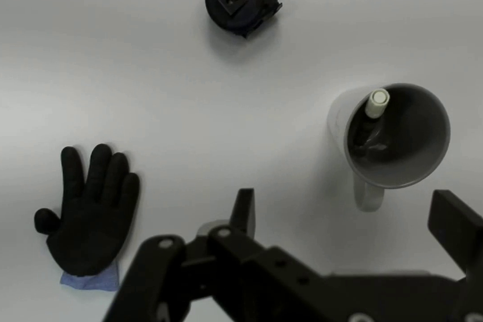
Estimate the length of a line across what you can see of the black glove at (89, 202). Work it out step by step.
True span ≈ 14.9 cm
Endpoints: (62, 268), (111, 153)
Span in the image = √((111 − 62)² + (268 − 153)²) = 125 px
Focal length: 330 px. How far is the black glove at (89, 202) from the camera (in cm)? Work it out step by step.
Distance = focal length × true span ÷ span in the image = 330 × 14.9 ÷ 125 = 39.3 cm
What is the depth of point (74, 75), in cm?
36.1
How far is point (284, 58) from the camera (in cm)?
36.4
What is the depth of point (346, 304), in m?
0.074
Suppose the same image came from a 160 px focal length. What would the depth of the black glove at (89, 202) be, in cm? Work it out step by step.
Distance = focal length × true span ÷ span in the image = 160 × 14.9 ÷ 125 = 19.1 cm
